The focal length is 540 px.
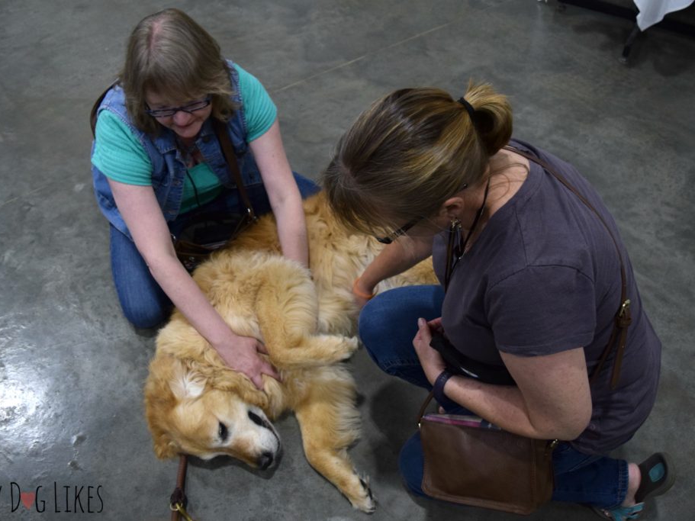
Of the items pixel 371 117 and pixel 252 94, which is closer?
pixel 371 117

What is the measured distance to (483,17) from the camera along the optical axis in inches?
171

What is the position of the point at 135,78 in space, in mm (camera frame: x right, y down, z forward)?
(-718, -618, 1843)

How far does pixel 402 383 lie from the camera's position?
2.54m

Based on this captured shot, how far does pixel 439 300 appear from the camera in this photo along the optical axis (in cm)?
206

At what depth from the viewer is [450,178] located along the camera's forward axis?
3.63ft

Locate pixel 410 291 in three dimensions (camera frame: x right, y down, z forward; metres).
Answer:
(0.25, 0.12, 2.12)

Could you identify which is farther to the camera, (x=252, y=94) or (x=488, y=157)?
(x=252, y=94)

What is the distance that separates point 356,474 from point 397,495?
0.62ft

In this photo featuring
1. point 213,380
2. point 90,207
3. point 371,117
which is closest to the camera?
point 371,117

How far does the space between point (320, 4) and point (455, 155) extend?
4114mm

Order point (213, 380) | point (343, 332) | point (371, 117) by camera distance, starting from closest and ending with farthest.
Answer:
point (371, 117), point (213, 380), point (343, 332)

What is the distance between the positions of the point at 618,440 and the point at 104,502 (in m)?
2.01

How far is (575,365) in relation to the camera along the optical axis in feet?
3.86

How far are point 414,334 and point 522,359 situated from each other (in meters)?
0.86

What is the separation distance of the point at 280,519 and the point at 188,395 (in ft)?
2.06

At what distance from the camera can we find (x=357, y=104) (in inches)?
147

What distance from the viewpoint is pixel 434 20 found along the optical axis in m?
4.38

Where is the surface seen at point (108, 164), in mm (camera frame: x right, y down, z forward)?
(-915, -369, 2089)

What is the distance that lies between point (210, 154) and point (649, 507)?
89.3 inches

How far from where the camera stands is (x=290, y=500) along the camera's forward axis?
7.39 ft

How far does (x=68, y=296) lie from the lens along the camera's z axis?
2964mm

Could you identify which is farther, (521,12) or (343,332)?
(521,12)
